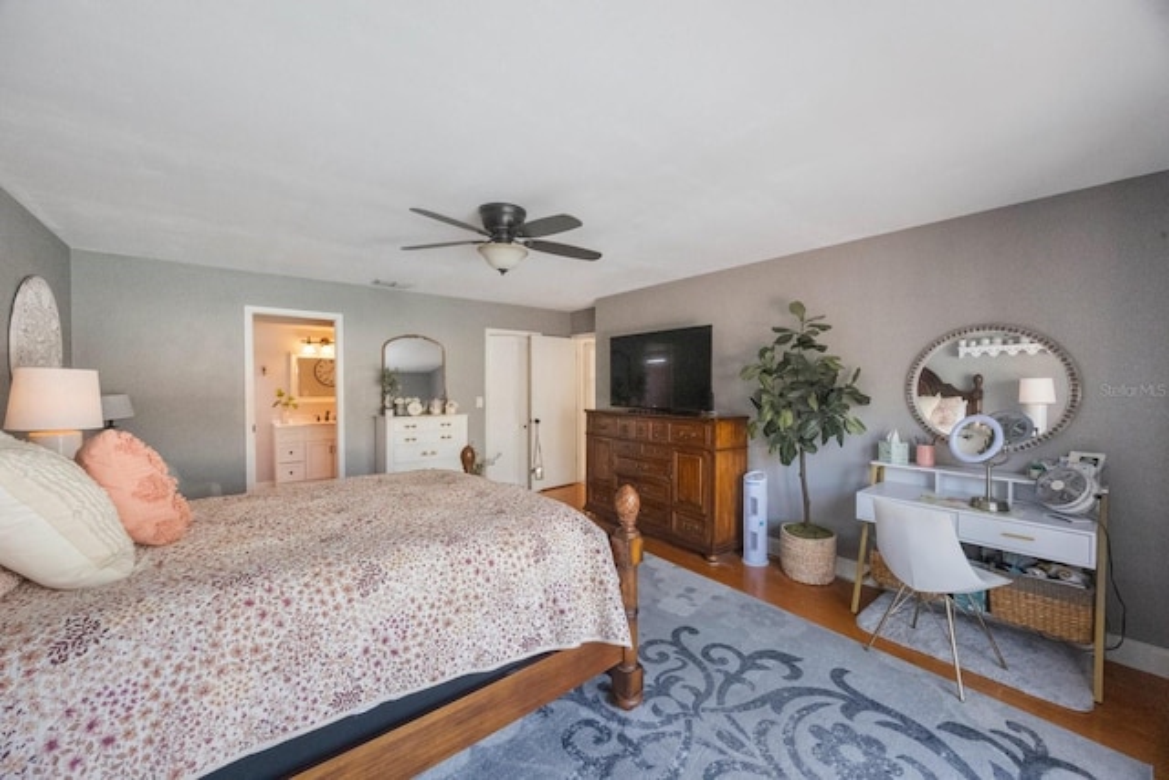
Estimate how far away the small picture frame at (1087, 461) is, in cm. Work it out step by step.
Endpoints: (1069, 452), (1103, 468)
Physical size ≈ 19.1 cm
Apparent size = √((1103 - 1069)² + (468 - 452)²) = 38 px
Focal length ≈ 450 px
Depth = focal length × physical size / apparent size = 450 × 19.1 / 38 = 226.2 cm
